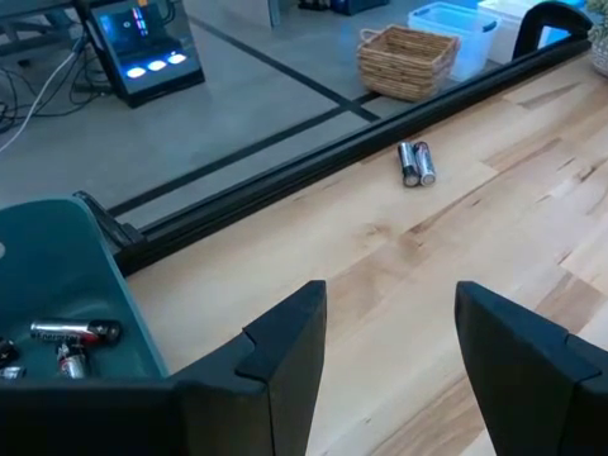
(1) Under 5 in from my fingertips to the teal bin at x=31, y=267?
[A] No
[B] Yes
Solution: A
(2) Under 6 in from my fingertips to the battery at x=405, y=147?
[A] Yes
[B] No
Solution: B
